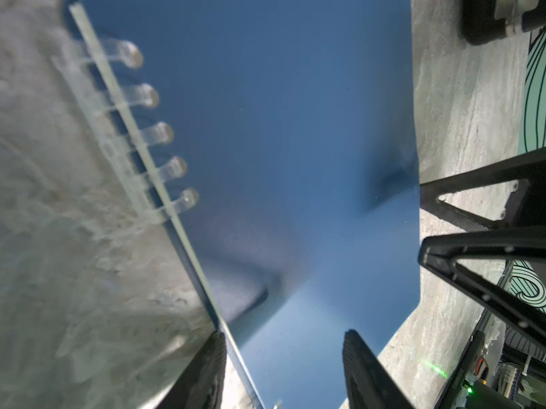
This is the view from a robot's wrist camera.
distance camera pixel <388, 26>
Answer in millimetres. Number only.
123
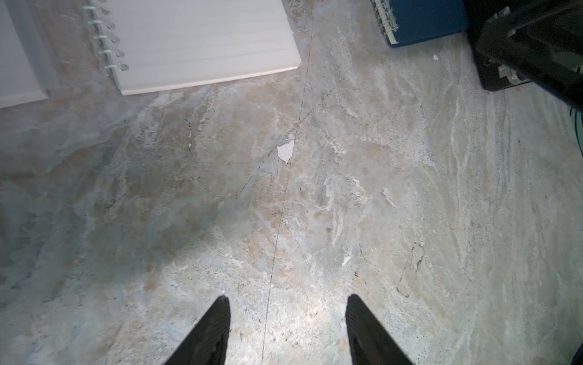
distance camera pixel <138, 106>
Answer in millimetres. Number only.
153
